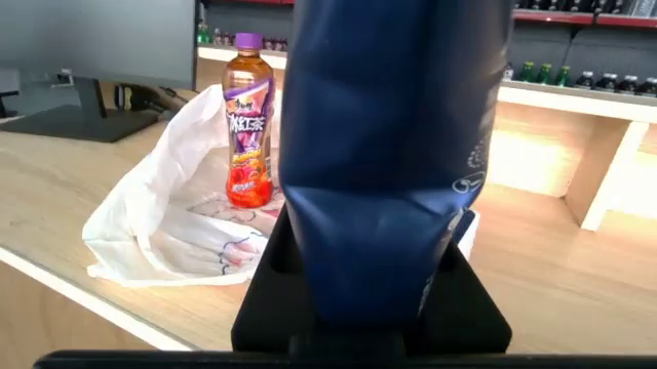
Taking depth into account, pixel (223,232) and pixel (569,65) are 188 cm apart.
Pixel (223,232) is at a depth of 39 cm.
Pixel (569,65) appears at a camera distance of 162 cm.
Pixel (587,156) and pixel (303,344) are 60 cm apart.
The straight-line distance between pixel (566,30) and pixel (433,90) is 202 cm.
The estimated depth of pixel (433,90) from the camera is 5 cm.
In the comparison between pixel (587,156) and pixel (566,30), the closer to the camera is pixel (587,156).
